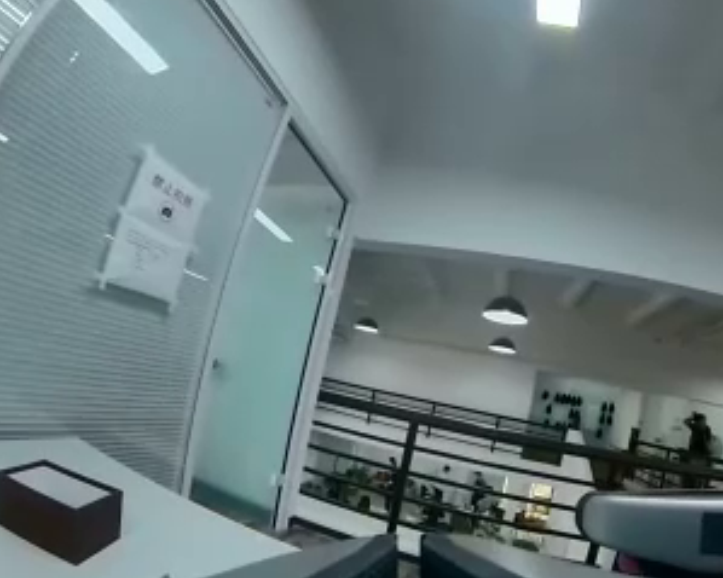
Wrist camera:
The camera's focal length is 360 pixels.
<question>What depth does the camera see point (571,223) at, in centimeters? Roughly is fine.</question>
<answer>229 cm</answer>
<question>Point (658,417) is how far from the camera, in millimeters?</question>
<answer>3225 mm</answer>
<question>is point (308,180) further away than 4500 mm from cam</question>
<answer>nope</answer>
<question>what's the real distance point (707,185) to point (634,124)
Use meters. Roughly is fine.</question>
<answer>0.73 m</answer>
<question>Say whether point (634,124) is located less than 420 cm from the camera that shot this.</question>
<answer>yep</answer>
